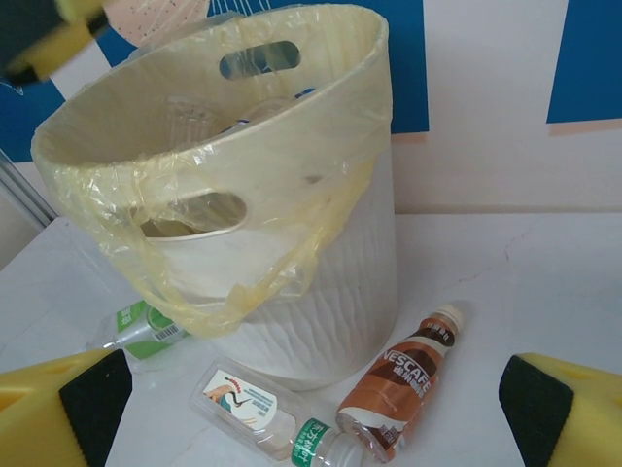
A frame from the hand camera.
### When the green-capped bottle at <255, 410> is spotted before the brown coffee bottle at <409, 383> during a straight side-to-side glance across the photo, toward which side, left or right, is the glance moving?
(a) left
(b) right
(b)

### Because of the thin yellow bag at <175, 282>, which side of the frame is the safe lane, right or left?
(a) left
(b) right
(b)

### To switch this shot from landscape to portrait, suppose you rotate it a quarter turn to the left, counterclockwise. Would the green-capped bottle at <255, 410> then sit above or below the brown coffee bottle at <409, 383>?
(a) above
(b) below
(b)

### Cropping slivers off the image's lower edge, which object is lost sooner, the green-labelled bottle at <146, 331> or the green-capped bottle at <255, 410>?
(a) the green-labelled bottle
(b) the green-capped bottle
(b)

